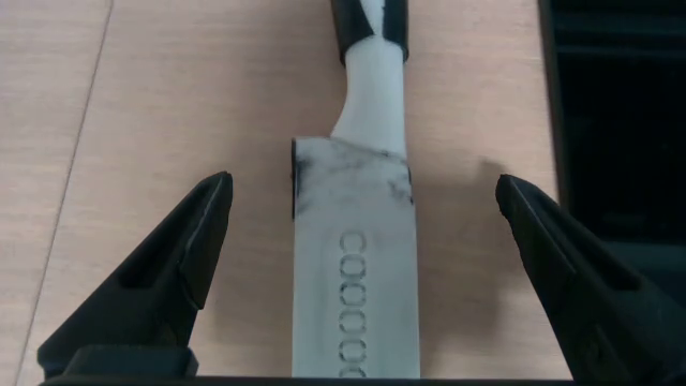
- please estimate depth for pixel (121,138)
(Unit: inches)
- 6.2 in
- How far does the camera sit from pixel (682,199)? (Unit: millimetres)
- 141 mm
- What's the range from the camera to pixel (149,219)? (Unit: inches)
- 6.0 in
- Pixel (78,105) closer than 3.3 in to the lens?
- no
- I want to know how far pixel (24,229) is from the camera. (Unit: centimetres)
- 15.0 cm
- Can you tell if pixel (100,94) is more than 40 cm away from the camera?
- no
